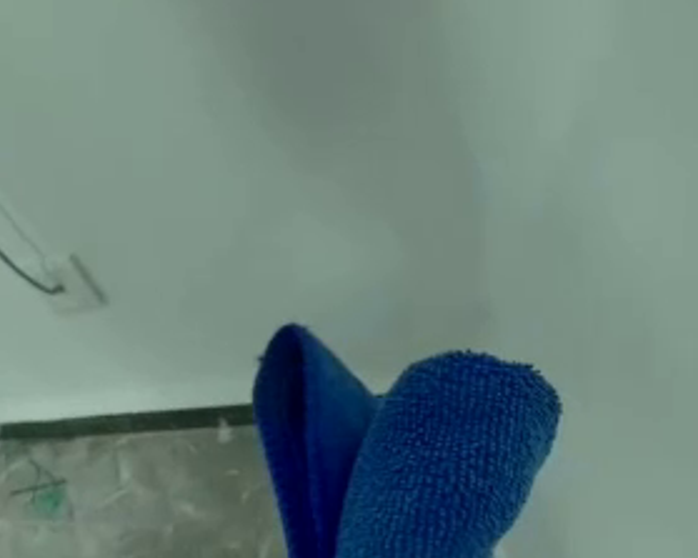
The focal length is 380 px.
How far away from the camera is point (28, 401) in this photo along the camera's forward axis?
64.6cm

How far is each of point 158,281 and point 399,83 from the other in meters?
0.37

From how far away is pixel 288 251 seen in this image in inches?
18.70

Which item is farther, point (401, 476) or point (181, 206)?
point (181, 206)

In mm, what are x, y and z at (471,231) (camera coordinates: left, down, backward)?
(-148, -63, -467)

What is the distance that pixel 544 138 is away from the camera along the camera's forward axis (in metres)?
0.39

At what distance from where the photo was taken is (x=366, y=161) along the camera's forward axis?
405 millimetres

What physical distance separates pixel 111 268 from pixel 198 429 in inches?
16.54

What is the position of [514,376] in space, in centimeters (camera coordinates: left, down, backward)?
(-4.4, 2.4, -9.3)

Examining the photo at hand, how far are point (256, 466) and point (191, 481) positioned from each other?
139mm

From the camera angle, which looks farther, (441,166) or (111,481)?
(111,481)

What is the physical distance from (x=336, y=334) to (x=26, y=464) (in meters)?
0.81

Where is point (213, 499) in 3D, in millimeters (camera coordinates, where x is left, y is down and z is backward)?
(274, 407, -625)

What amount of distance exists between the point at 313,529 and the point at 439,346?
0.56 metres

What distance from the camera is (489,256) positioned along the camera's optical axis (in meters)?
0.49

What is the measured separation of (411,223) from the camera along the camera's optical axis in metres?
0.46

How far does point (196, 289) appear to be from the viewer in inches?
19.81

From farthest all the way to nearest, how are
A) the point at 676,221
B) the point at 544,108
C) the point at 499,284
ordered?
the point at 499,284 → the point at 544,108 → the point at 676,221

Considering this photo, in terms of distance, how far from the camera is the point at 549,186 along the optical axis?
16.18 inches

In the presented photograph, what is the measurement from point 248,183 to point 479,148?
23.9cm

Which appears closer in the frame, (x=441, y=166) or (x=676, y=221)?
(x=676, y=221)

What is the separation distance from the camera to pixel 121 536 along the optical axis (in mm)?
564

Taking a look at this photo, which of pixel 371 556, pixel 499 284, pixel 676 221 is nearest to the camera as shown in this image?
pixel 371 556
